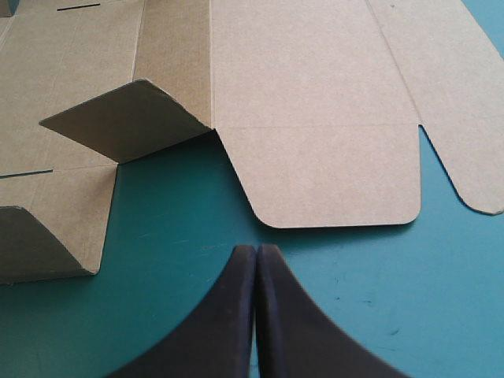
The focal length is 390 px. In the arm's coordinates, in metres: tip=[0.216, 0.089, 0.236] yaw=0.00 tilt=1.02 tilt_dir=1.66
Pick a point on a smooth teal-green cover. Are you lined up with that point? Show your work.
Smooth teal-green cover: pixel (415, 289)
Where the gripper would land if it went straight down: (282, 372)
Error right in the image ≈ 0.091 m
Error up in the image ≈ 0.051 m
Image right, in the arm's axes = (cos(yaw), sin(yaw)) = (cos(0.00), sin(0.00)) = (1.000, 0.000)
Image up, in the arm's axes = (-sin(yaw), cos(yaw)) = (0.000, 1.000)
Move = error right × image right + error up × image up = 0.091 × (1.000, 0.000) + 0.051 × (0.000, 1.000) = (0.091, 0.051) m
Goal = tip + move = (0.216, 0.089) + (0.091, 0.051) = (0.307, 0.140) m
Length of the move = √(0.091² + 0.051²) = 0.104 m
Lined up (within 0.02 m)? 0.104 ≥ 0.02, so no
